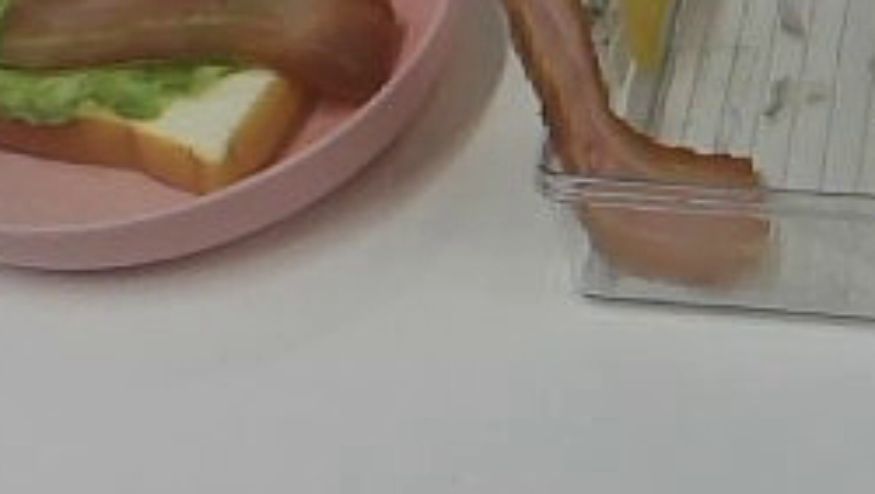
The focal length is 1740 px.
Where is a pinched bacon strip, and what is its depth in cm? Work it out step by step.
Pixel: (281, 15)
Endpoints: (12, 2), (399, 39)
Size in the image = √((399 − 12)² + (39 − 2)²) = 389 px
Real size ≈ 12.0 cm
Depth = focal length × real size / size in the image = 1740 × 12.0 / 389 = 53.7 cm
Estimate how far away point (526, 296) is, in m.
0.49
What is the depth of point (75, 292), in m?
0.51
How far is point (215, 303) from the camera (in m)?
0.50
